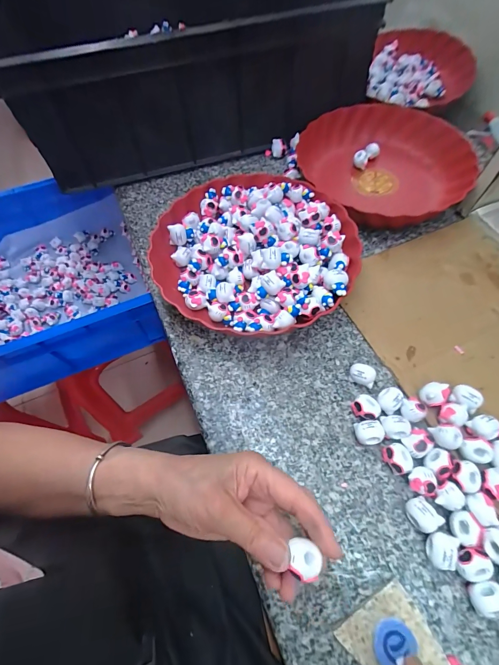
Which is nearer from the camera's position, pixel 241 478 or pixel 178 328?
pixel 241 478

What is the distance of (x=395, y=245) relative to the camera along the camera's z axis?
42.7 centimetres

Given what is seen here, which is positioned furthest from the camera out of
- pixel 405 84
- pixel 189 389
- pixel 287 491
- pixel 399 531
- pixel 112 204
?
pixel 112 204

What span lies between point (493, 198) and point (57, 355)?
0.712 metres

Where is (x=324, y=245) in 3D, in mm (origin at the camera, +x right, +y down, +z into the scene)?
(86, -101, 366)

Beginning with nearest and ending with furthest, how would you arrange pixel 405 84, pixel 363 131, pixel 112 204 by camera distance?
1. pixel 363 131
2. pixel 405 84
3. pixel 112 204

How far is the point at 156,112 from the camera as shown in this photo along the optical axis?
1.541 feet

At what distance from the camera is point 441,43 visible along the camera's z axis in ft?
1.900

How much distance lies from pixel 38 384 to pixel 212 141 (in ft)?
1.816

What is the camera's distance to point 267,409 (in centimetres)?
32.7

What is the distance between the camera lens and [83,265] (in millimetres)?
733

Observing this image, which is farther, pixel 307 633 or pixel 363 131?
pixel 363 131

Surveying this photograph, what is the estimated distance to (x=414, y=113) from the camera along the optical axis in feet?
1.594

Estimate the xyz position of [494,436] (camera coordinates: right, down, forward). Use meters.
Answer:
(0.224, 0.095, 0.289)

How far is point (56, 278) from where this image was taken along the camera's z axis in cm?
72.0

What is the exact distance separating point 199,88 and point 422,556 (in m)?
0.616

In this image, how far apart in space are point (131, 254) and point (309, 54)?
1.695 ft

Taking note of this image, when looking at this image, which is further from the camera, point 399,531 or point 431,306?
point 431,306

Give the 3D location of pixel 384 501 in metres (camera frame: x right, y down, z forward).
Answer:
(0.122, 0.153, 0.285)

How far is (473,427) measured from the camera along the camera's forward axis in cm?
29.4

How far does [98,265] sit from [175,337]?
0.474 metres

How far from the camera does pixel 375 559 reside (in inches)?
10.42

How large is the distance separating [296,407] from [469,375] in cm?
18.6
